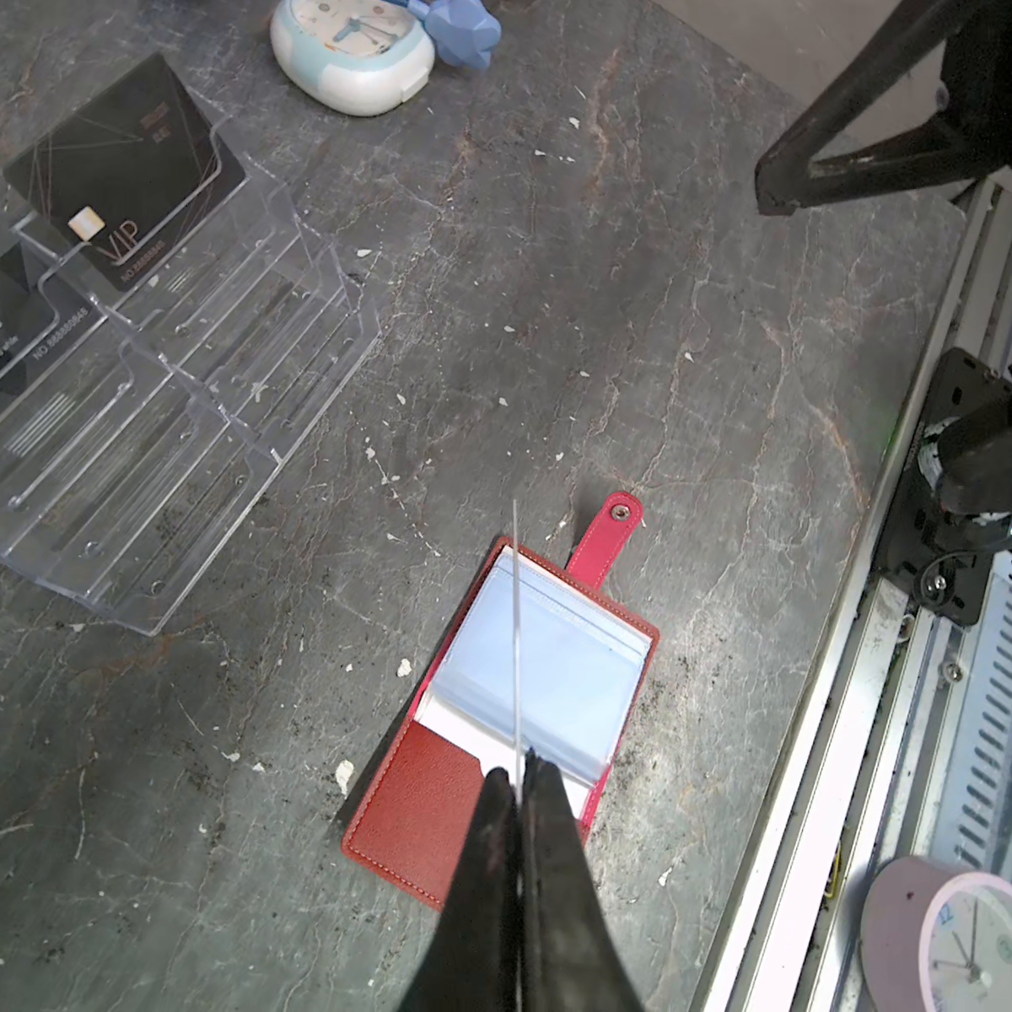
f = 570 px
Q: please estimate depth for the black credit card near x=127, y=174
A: ~24.8 cm
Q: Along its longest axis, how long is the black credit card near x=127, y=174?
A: ~8.2 cm
